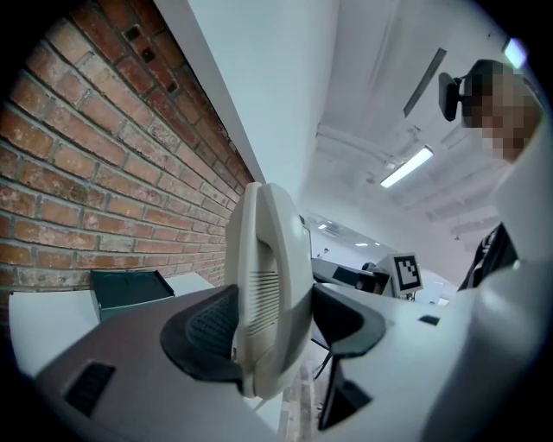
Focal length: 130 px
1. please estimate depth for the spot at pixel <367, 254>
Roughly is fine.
The camera is 190 inches from the spot at pixel <367, 254>.
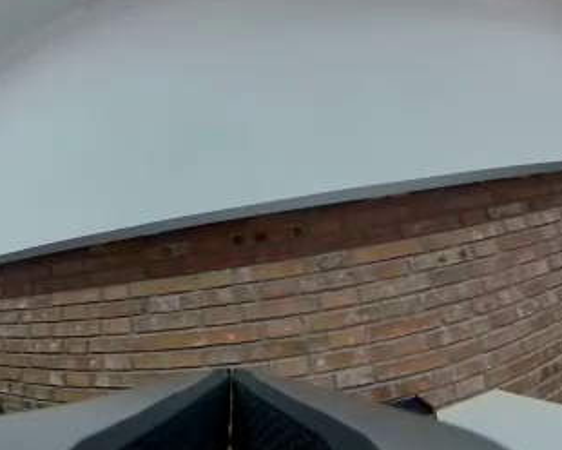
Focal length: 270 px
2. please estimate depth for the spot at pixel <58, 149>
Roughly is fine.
The camera is 34 inches from the spot at pixel <58, 149>.
